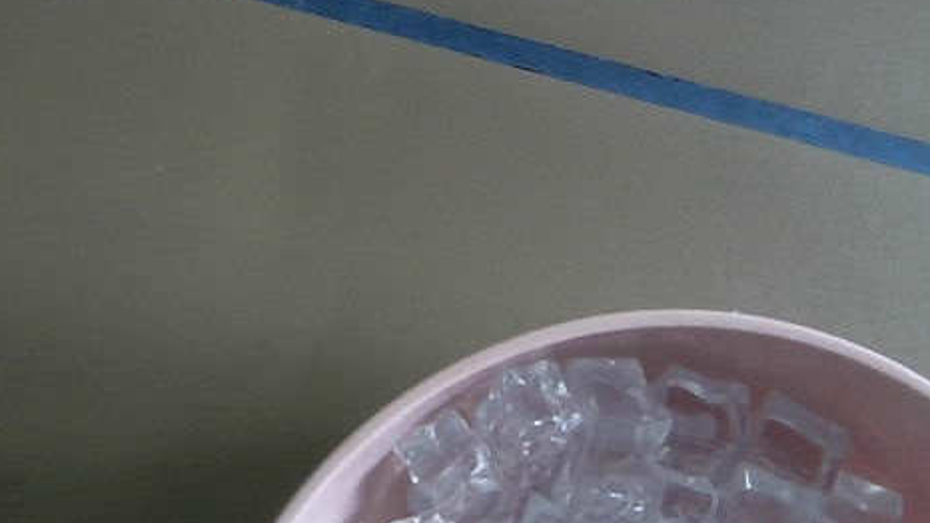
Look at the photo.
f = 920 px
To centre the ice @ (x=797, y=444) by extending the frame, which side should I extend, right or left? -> right
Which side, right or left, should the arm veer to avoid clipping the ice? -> left
